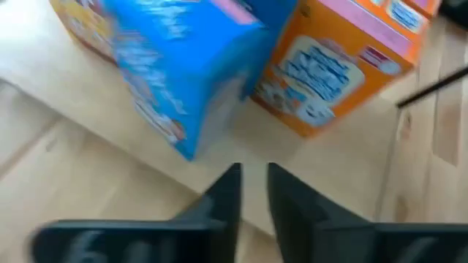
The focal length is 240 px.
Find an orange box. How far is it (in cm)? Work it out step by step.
Location: (348, 47)
Edges: (284, 34), (384, 85)
Size in pixels = √((384 − 284)² + (85 − 34)²) = 112 px
True size ≈ 6.9 cm
Depth = focal length × true size ÷ size in pixels = 240 × 6.9 ÷ 112 = 14.8 cm
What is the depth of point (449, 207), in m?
0.29
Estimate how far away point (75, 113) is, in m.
0.19
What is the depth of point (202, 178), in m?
0.20
